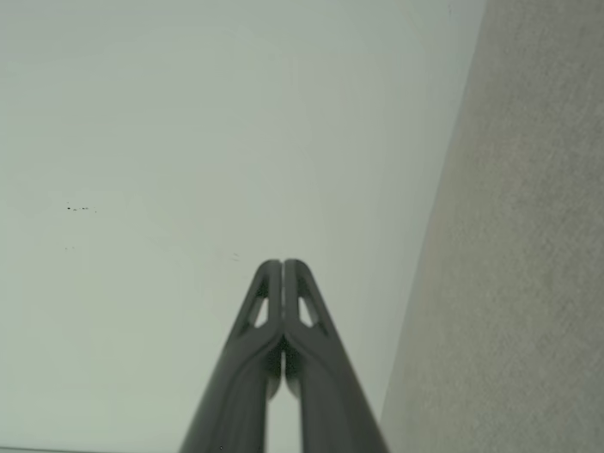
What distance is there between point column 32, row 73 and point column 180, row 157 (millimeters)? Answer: 218 mm
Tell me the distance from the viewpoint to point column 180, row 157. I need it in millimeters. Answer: 606 mm
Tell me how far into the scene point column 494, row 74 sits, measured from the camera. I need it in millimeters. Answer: 290 mm
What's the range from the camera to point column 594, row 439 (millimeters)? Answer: 181 mm
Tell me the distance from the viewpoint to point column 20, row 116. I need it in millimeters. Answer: 570 mm
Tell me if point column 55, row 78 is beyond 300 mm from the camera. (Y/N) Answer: Y
